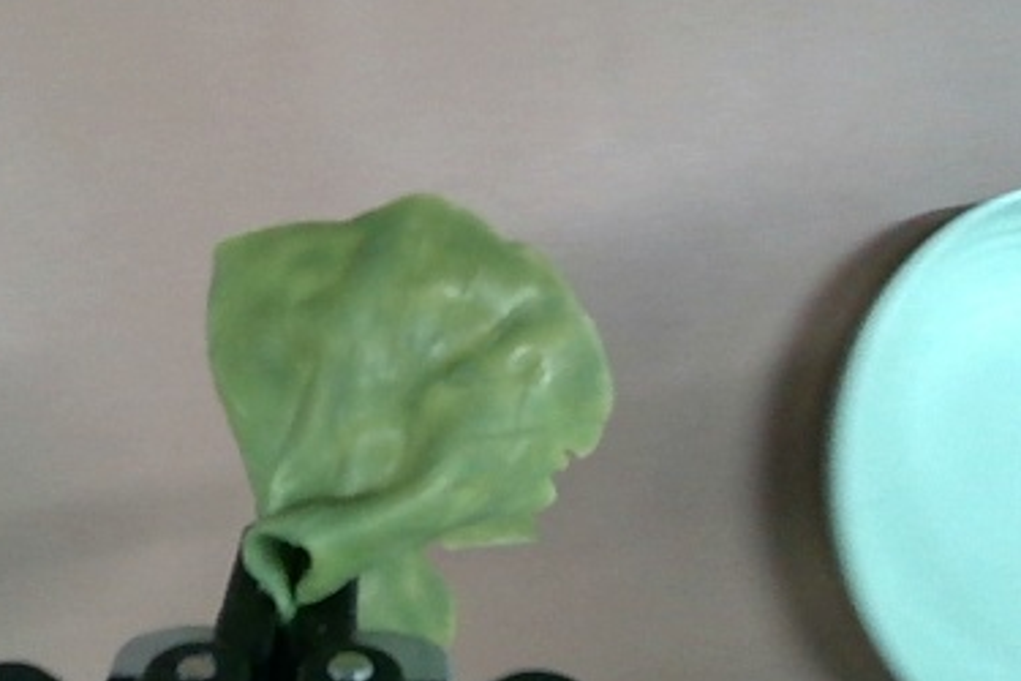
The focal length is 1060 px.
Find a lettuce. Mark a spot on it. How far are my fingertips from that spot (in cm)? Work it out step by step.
Where the fingertips would meet: at (299, 620), depth ≈ 16.4 cm
Lettuce: at (407, 366), depth ≈ 13.7 cm
Forward = object depth - fingertip depth = 13.7 - 16.4 = -2.7 cm
Right of the fingertips ≈ 1.6 cm
Down from the fingertips ≈ -4.3 cm
Straight-line distance = √(forward² + right² + down²) = √((-2.7)² + 1.6² + (-4.3)²) = 5.3 cm
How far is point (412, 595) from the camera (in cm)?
14.7
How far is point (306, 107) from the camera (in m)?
0.334
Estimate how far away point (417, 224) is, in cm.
14.5
